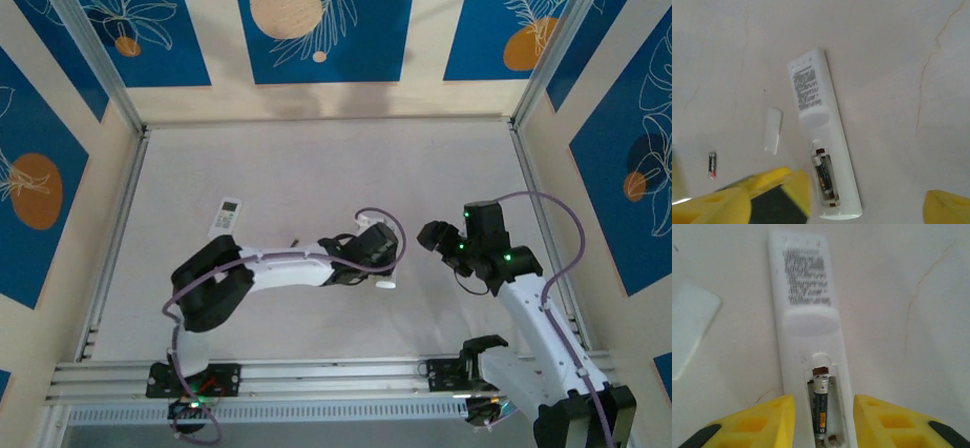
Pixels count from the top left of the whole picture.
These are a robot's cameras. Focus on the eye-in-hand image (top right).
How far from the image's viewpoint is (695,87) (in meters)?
0.425

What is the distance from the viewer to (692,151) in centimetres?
43.9

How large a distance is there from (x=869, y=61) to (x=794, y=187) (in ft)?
0.449

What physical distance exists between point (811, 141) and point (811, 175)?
0.051 metres

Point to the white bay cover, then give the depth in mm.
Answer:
(772, 130), 311 mm

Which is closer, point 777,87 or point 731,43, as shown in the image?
point 777,87

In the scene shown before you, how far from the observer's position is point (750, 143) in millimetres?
339

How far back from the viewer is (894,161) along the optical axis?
214 mm

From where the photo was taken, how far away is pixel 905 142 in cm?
20.8

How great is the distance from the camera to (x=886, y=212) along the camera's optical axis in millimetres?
221

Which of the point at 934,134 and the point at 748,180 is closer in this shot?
the point at 934,134

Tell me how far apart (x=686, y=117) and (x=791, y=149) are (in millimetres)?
268

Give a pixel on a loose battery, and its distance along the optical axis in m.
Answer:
(711, 165), 0.398 m

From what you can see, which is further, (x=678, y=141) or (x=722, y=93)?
(x=678, y=141)

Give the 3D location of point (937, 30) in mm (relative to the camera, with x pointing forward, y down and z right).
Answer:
(190, -68, 99)

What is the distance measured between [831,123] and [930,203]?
0.155 metres

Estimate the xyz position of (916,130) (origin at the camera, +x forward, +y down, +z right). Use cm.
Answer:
(20.2, 1.7, 8.6)

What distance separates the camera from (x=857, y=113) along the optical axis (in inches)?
9.33

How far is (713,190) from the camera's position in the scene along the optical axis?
0.400m
